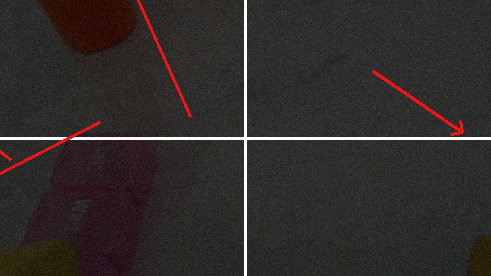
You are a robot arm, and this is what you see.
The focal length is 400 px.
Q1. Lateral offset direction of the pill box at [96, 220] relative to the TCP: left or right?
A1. left

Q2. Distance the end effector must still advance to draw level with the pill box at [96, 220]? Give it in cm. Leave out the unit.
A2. 5.4

